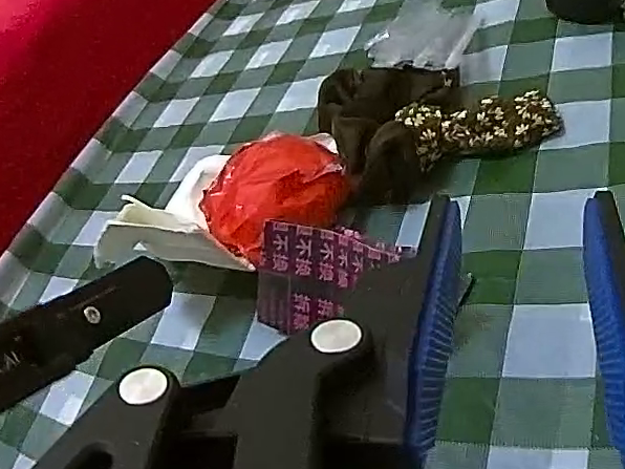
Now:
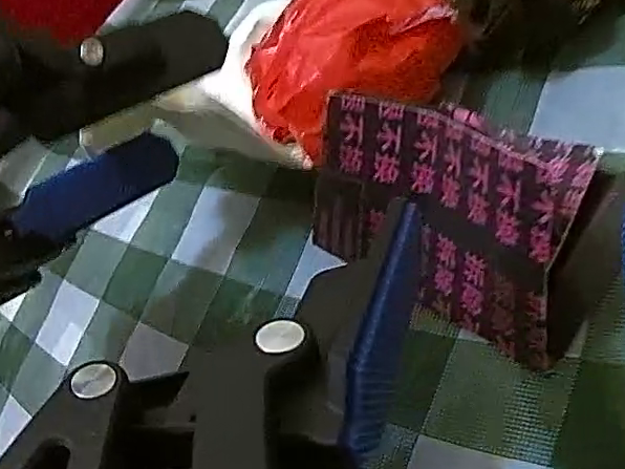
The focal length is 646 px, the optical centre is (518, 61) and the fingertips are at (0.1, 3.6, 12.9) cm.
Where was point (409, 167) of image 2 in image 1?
[317, 265]
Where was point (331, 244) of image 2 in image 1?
[272, 320]
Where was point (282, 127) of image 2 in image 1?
[232, 245]
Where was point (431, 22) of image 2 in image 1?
[328, 174]
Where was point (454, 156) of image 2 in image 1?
[344, 256]
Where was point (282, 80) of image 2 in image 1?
[231, 214]
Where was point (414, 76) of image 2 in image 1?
[318, 211]
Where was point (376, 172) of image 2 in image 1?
[297, 270]
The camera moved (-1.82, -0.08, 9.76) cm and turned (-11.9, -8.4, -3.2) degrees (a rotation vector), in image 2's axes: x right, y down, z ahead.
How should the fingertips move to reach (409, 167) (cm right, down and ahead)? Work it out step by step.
Same point in image 1: (317, 265)
Lens distortion: too large to triangulate
Estimated depth ≈ 15.5 cm
Right of the camera = (x - centre x) * depth / focal length = (409 - 518) * 15.5 / 646 = -2.6 cm
Down from the camera = (y - centre y) * depth / focal length = (167 - 61) * 15.5 / 646 = 2.5 cm
From the fingertips = (right, down, depth) - fingertips = (-2.6, 2.5, 15.5) - (0.1, 3.6, 12.9) = (-2.7, -1.1, 2.6) cm
Between the fingers? no
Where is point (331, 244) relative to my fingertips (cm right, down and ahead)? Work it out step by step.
Same point in image 1: (272, 320)
Lens distortion: too large to triangulate
Estimated depth ≈ 16.6 cm
Right of the camera ≈ -5.1 cm
Down from the camera ≈ 5.0 cm
From the fingertips = (right, down, depth) - fingertips = (-5.1, 5.0, 16.6) - (0.1, 3.6, 12.9) = (-5.2, 1.4, 3.7) cm
Between the fingers? no
